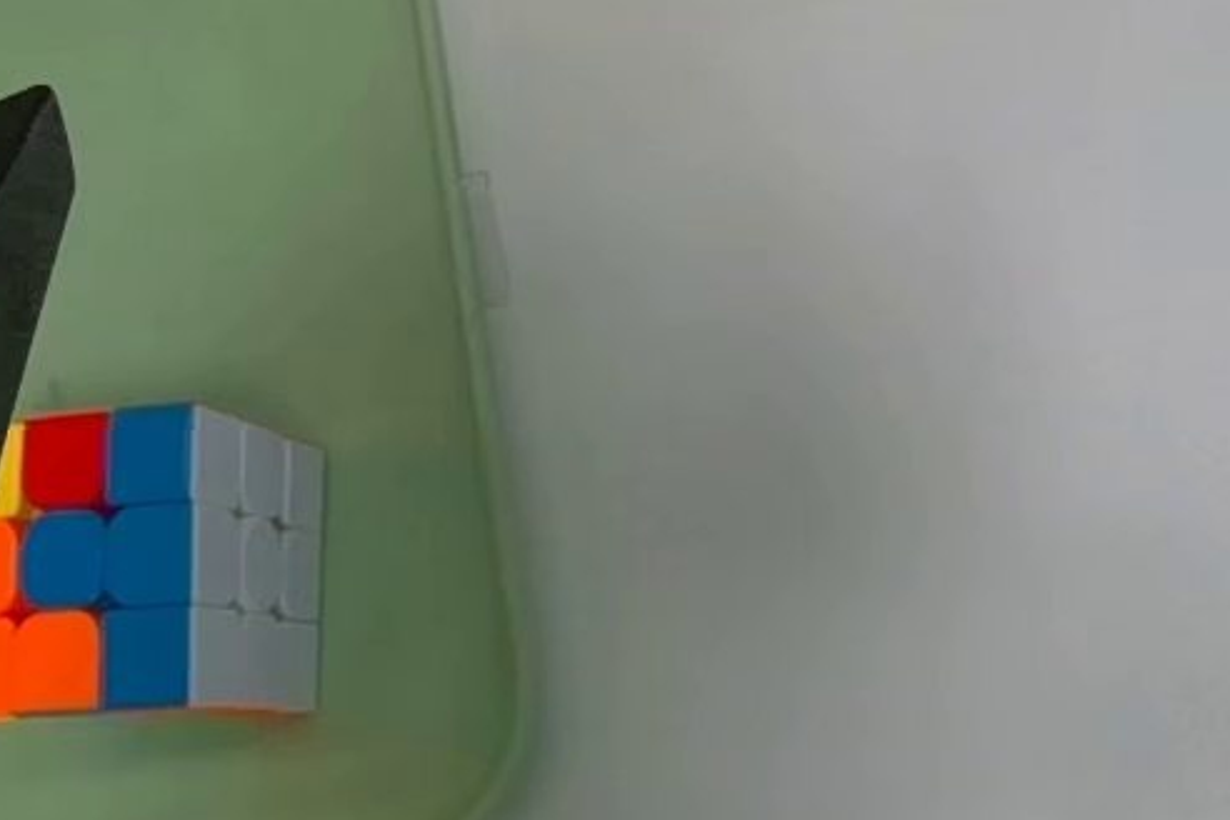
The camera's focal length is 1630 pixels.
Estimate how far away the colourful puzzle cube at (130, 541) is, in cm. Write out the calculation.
Actual span ~ 5.5 cm
Edges: (130, 408), (130, 711)
Span in the image = 711 - 408 = 303 px
Depth = focal length * actual span / span in the image = 1630 * 5.5 / 303 = 29.6 cm
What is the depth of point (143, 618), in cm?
29.3
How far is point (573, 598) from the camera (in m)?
0.328
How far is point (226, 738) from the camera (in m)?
0.341
